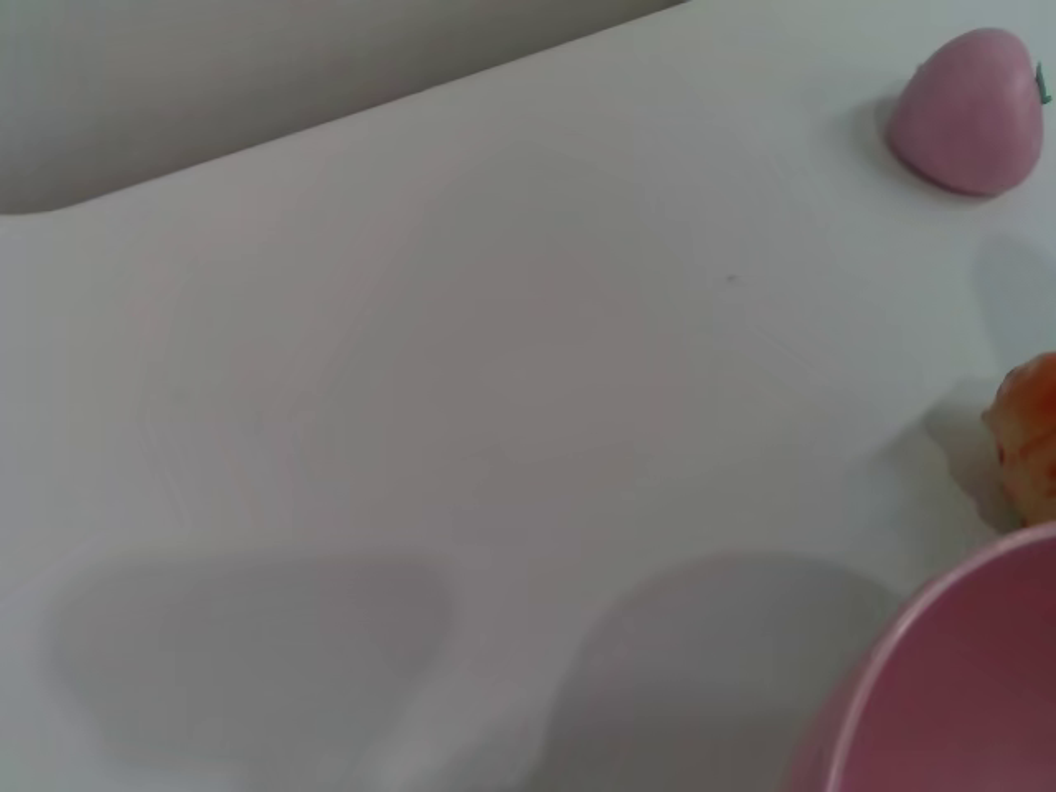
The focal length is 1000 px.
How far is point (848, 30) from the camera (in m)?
0.477
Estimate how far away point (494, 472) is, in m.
0.318
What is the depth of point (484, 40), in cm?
44.0
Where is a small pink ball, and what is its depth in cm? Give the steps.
Pixel: (967, 132)
Edge pixels: (916, 72), (1040, 154)
Size in the image = √((1040 − 916)² + (154 − 72)²) = 149 px
True size ≈ 6.0 cm
Depth = focal length × true size ÷ size in the image = 1000 × 6.0 ÷ 149 = 40.3 cm
